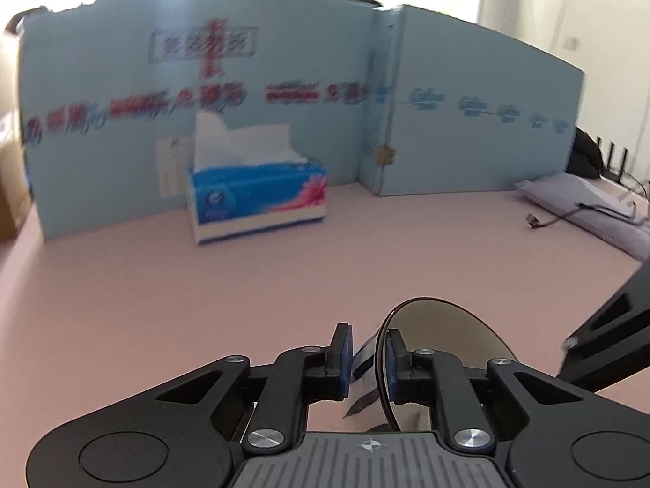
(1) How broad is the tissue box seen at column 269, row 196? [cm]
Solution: Roughly 7.3 centimeters
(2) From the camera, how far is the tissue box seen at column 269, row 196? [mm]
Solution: Roughly 367 millimeters
